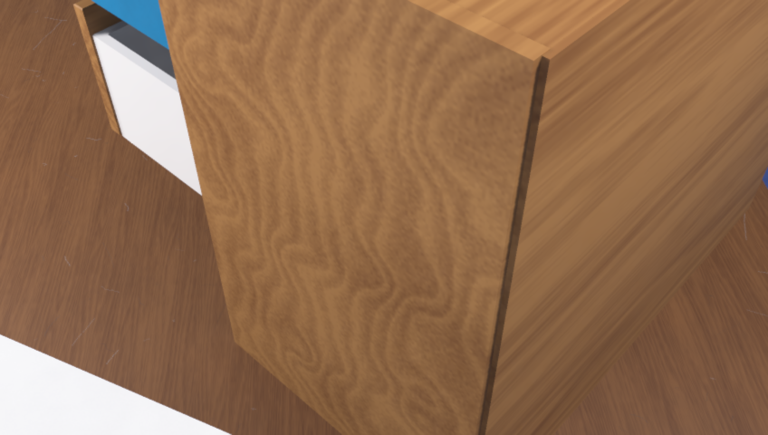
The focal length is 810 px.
**Give the depth of the surface at [310, 381] relative to the camera. Roughly is fine.**
63 centimeters

**How far away does the surface at [571, 248] sit from the point where this was shot? Roughly is fine.**
43 centimeters

**Could you estimate how far the surface at [14, 14] is from the camera? Roughly is fine.**
107 centimeters

**Measure the surface at [416, 331] to the surface at [310, 381], straight line. Roughly is fine.**
19 centimeters

**closest to cam between the surface at [550, 285] and the surface at [208, 285]?**
the surface at [550, 285]

**What depth would a depth sensor at the camera report for the surface at [416, 331]? Roughly is fine.**
47 centimeters

